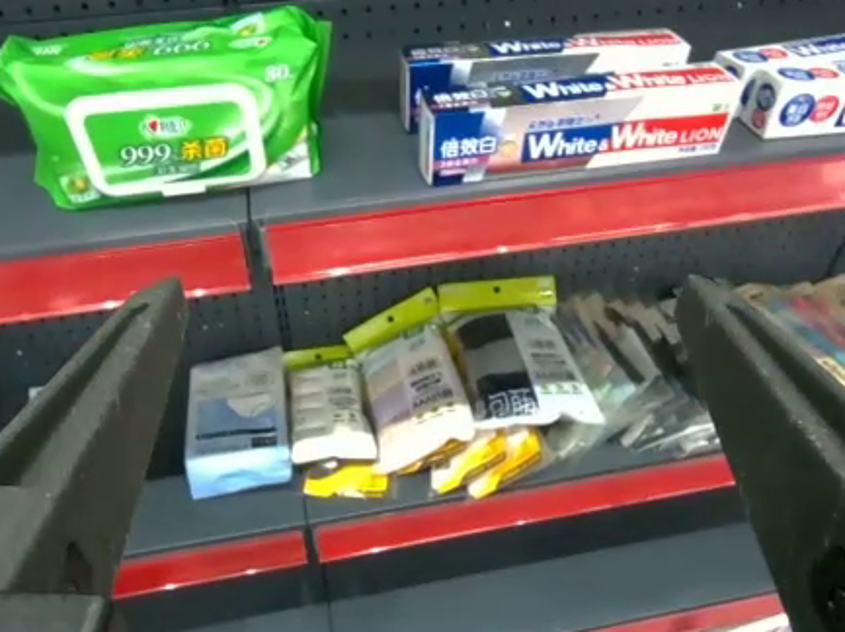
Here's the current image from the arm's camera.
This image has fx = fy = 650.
Which way, right or left, should the robot turn its wrist to bring the green wipes pack at (157, 106) to the middle of the picture?
A: left B: right
A
On which side should I place a label so it stays clear of the green wipes pack at (157, 106), right or left?
A: right B: left
A
